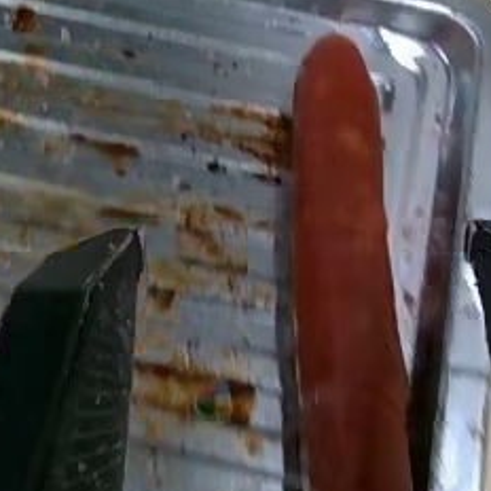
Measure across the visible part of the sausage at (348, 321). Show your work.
Actual span ≈ 1.6 cm
Edges: (297, 325), (394, 319)
Apparent span = √((394 − 297)² + (325 − 319)²) = 97 px
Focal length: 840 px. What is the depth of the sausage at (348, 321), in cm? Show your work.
Distance = focal length × actual span ÷ apparent span = 840 × 1.6 ÷ 97 = 13.9 cm
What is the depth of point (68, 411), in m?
0.07
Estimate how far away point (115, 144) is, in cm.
15.0
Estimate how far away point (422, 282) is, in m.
0.14
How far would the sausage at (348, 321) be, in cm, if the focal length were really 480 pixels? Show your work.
Distance = focal length × actual span ÷ apparent span = 480 × 1.6 ÷ 97 = 7.9 cm
